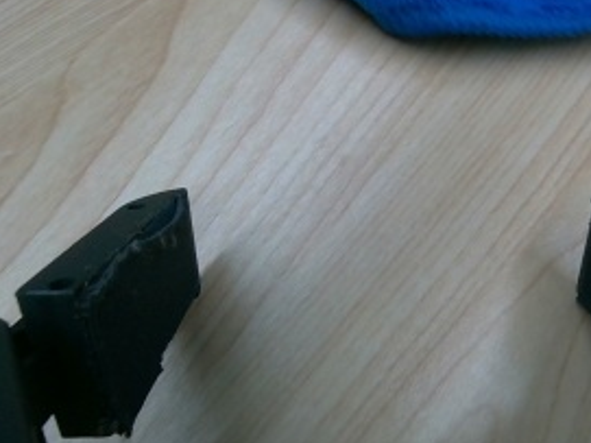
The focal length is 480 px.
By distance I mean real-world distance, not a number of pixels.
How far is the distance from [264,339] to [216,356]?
0.033 feet

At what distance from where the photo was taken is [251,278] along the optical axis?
0.338 feet

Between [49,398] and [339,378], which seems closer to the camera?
[49,398]

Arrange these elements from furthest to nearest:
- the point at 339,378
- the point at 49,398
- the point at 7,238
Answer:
1. the point at 7,238
2. the point at 339,378
3. the point at 49,398

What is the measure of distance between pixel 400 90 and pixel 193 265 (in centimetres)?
6.8

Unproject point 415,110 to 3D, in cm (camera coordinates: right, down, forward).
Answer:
(3.0, -2.8, 11.7)

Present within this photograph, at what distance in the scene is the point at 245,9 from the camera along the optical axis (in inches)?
5.43

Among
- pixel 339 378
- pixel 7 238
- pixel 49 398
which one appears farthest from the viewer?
pixel 7 238

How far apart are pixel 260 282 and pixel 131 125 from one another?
2.13 inches

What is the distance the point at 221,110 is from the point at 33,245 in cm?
5.3

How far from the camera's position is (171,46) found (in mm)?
134

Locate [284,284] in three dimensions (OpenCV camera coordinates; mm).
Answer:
(-2, 13, 102)

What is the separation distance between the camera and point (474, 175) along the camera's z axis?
107 mm

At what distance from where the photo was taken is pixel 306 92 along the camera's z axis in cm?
12.3

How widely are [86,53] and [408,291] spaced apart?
10.7cm

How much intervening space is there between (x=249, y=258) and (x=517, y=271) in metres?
0.058

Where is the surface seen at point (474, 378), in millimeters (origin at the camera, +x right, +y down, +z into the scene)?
(35, 31, 89)

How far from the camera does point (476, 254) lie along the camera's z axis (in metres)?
0.099

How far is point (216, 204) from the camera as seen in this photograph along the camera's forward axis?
112mm

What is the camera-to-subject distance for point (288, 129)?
0.389 ft

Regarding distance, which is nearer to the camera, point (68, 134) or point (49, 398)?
point (49, 398)

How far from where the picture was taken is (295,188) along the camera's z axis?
0.365 feet
